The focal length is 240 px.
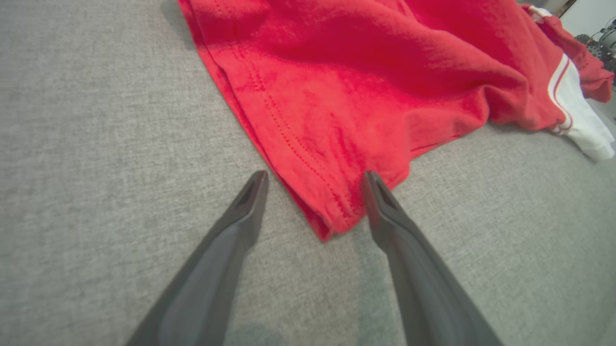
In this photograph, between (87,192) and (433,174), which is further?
(433,174)

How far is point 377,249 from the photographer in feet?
0.333

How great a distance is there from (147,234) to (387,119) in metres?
0.124

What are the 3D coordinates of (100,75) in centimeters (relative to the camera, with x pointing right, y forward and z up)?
(-9.6, 10.6, 4.2)

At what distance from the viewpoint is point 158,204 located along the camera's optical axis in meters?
0.084

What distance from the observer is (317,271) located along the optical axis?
0.295 feet

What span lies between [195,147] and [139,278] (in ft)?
0.169

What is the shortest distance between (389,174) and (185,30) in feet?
0.481

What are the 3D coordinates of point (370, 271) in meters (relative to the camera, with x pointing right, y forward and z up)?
(0.026, 0.096, -0.044)

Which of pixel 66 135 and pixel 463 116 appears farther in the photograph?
pixel 463 116

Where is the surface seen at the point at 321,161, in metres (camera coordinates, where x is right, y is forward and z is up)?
(0.006, 0.109, 0.002)

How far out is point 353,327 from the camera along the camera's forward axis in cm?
8.5

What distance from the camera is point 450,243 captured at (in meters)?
0.115

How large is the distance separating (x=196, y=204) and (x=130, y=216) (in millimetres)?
21

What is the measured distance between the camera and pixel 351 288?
9.1 cm

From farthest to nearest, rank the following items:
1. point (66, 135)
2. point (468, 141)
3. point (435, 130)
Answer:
1. point (468, 141)
2. point (435, 130)
3. point (66, 135)

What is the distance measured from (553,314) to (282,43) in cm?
21.4

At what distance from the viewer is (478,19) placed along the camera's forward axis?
0.159m

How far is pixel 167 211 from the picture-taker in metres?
0.084

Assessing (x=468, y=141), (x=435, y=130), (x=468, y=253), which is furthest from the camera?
(x=468, y=141)

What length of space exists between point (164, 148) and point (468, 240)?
0.497ft

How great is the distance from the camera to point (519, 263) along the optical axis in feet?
0.411

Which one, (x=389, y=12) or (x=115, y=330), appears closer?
(x=115, y=330)
